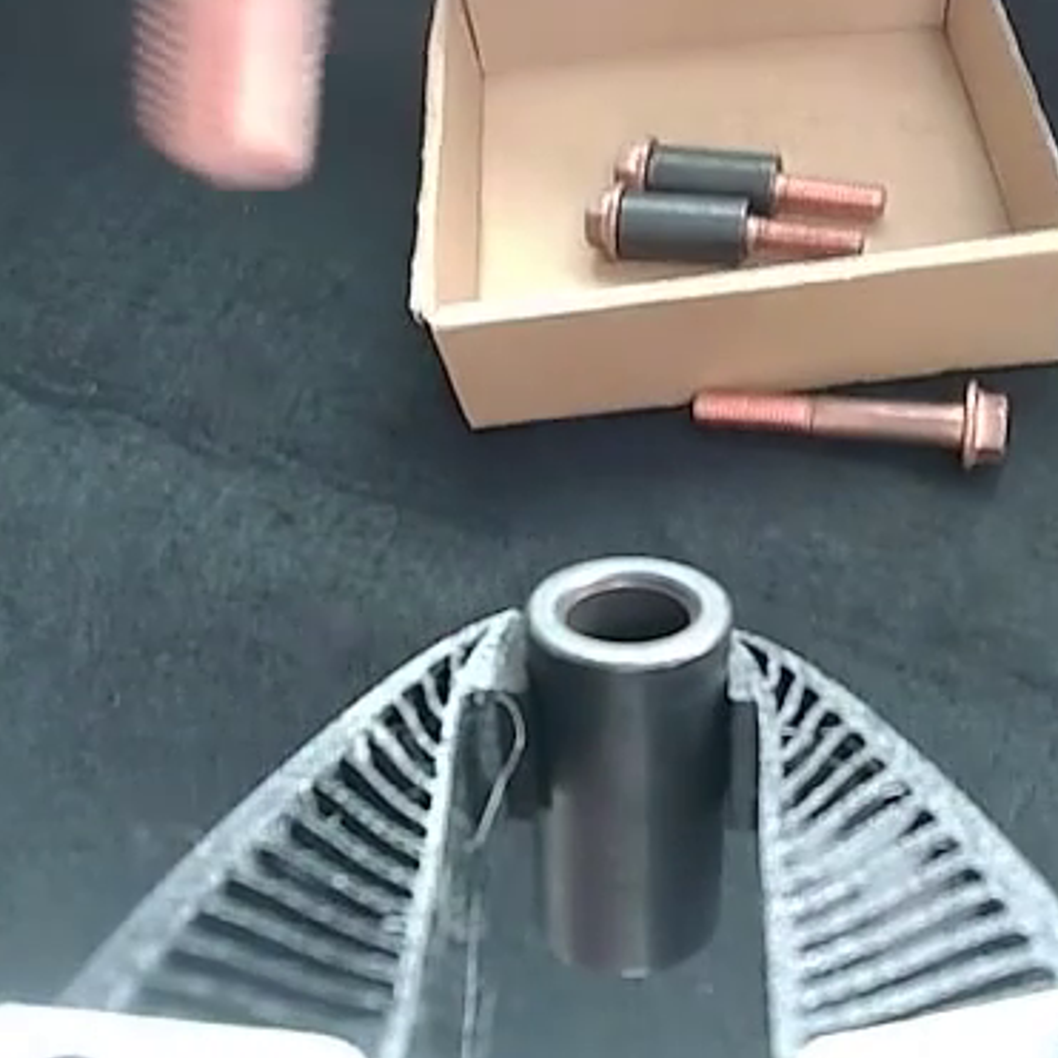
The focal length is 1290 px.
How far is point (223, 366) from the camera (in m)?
0.35
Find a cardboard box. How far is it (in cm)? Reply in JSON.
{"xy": [754, 323], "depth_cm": 30.4}
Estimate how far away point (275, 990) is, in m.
0.08
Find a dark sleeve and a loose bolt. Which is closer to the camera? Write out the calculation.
Dark sleeve: pixel (631, 779), depth ~ 11.9 cm
Loose bolt: pixel (854, 414), depth ~ 31.5 cm
Compare the depths: 11.9 < 31.5
Closer to the camera: dark sleeve
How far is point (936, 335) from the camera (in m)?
0.31
